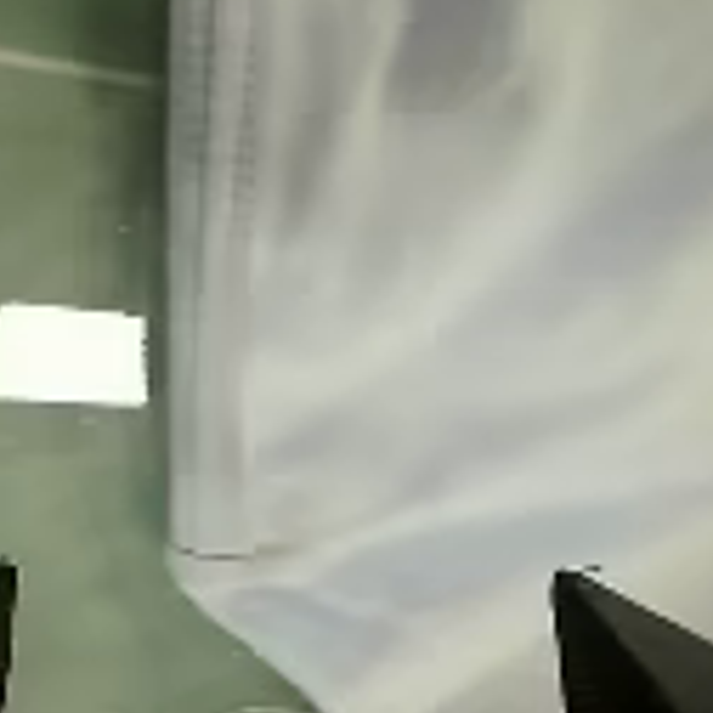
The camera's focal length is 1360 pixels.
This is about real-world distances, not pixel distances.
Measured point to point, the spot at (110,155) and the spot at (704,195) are 10.4 cm apart.
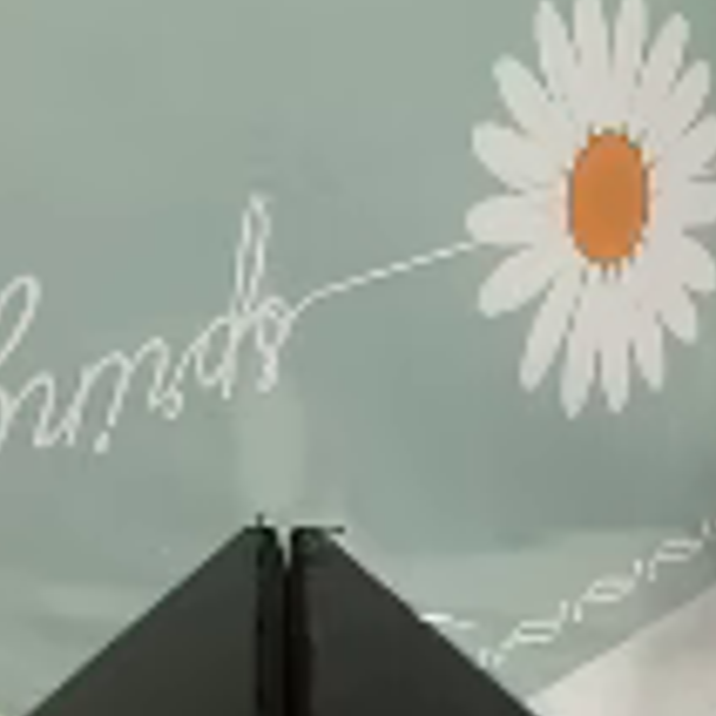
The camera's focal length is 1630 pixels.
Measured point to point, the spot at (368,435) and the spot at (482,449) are 4.4 cm apart.
